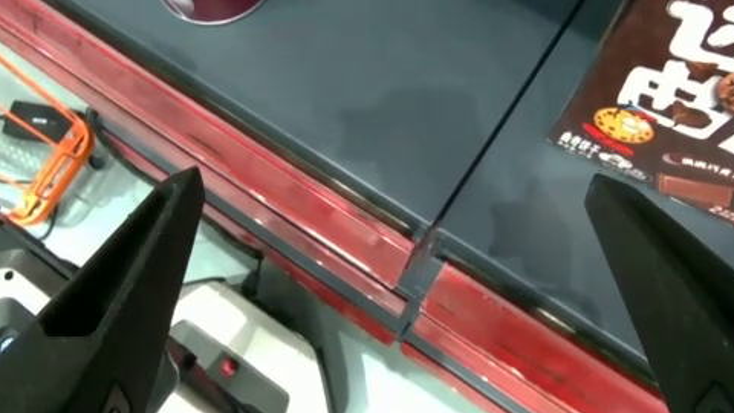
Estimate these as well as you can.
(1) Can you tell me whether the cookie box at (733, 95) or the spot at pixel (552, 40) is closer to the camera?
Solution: the cookie box at (733, 95)
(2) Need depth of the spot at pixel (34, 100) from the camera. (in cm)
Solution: 125.9 cm
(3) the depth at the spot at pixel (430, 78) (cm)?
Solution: 24.8 cm
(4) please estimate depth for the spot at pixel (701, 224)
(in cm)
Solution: 22.6 cm
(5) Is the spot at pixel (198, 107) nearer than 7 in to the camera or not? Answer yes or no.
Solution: no
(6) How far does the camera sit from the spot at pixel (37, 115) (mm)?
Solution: 1245 mm
